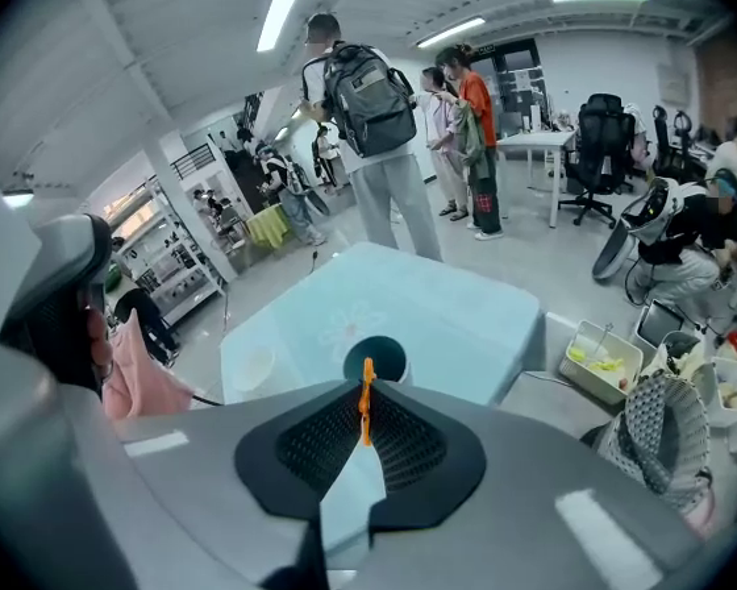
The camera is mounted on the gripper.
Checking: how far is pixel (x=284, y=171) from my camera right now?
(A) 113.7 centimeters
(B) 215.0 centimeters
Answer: B
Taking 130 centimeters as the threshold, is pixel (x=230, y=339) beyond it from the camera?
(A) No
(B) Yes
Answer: A
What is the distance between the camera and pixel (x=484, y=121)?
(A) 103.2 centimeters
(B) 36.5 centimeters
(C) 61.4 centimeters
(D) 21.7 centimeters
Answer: A
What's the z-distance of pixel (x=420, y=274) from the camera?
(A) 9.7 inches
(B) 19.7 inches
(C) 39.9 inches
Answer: B
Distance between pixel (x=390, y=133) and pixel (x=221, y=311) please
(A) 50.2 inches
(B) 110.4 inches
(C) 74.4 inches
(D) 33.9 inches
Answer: B
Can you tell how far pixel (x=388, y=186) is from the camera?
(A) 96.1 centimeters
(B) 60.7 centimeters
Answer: A
